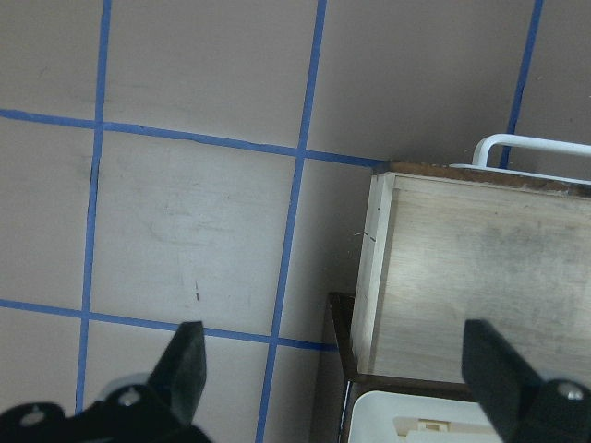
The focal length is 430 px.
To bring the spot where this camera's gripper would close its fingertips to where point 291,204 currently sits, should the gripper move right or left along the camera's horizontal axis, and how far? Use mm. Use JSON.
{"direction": "left", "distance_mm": 25}

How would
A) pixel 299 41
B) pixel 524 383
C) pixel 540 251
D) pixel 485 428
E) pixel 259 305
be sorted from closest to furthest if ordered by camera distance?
1. pixel 524 383
2. pixel 485 428
3. pixel 540 251
4. pixel 299 41
5. pixel 259 305

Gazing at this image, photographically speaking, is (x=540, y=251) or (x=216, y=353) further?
(x=216, y=353)

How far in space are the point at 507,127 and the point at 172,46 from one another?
15.68 inches

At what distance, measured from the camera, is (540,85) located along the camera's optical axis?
0.498 metres

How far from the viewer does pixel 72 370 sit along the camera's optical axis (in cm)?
54.9

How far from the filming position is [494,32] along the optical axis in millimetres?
489

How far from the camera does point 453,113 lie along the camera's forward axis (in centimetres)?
50.2

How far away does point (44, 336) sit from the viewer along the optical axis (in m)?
0.543

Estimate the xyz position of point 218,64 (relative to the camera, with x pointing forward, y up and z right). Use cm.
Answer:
(49.4, 17.9, -9.7)

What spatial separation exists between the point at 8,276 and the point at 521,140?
58.8 cm

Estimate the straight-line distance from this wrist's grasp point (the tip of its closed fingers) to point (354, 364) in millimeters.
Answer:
218

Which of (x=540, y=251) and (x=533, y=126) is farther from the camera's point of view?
(x=533, y=126)

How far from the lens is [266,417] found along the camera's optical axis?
0.558m

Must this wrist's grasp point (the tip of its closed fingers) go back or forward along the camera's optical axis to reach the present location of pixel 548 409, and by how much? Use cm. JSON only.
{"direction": "back", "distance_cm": 6.8}

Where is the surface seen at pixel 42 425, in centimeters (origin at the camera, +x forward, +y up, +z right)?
(9.0, -4.3, -5.5)

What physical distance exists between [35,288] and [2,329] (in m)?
0.071

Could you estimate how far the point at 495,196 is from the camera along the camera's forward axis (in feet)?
1.307

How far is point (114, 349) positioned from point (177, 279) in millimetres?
125

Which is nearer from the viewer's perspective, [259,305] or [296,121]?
[296,121]

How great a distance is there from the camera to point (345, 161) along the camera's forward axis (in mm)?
510

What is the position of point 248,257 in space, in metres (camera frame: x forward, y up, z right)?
(0.528, -0.046, -0.066)

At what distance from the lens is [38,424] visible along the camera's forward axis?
0.294 feet

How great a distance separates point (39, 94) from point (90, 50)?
0.261 ft

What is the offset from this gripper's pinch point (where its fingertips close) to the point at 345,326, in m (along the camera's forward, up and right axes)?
(0.278, -0.069, 0.032)

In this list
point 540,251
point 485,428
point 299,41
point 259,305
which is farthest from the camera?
point 259,305

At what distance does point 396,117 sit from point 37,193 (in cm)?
43.6
